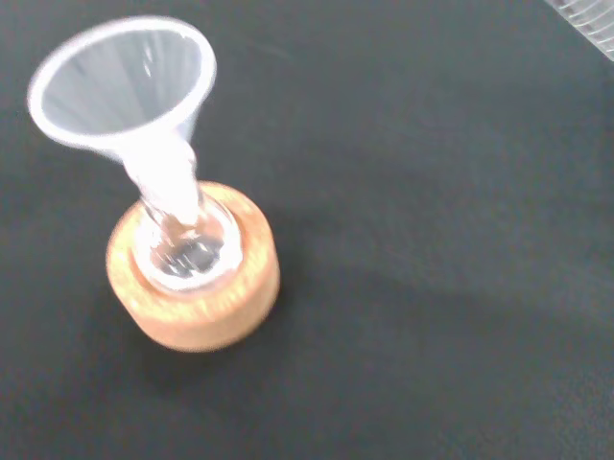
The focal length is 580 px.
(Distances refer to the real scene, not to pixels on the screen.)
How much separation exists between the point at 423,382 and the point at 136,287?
0.461 feet

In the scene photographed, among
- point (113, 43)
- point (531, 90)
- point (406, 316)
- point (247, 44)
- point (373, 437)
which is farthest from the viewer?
point (247, 44)

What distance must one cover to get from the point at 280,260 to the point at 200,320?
63 mm

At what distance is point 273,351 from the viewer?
0.28 metres

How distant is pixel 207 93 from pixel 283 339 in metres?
0.18

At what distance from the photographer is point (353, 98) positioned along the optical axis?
381mm

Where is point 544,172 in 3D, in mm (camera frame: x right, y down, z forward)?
(135, -34, 340)

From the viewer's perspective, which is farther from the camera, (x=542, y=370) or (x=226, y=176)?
(x=226, y=176)

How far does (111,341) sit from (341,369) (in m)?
0.11

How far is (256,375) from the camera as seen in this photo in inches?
10.97

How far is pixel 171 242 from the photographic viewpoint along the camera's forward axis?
269mm

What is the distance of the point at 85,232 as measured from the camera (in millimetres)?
330

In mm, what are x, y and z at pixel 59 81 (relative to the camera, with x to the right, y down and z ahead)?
(-92, -55, 218)

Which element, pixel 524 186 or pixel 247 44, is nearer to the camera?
pixel 524 186

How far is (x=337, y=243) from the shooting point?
319 mm

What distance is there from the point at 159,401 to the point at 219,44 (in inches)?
10.08

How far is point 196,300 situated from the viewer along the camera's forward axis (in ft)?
0.89

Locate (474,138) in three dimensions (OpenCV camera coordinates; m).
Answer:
(0.100, -0.056, 0.357)

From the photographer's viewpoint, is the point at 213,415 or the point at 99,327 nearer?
the point at 213,415

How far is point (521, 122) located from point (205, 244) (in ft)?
0.70

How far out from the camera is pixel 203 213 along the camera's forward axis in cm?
27.4

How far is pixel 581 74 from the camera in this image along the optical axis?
384mm

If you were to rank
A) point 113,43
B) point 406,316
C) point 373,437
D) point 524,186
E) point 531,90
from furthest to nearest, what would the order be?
point 531,90 → point 524,186 → point 406,316 → point 373,437 → point 113,43
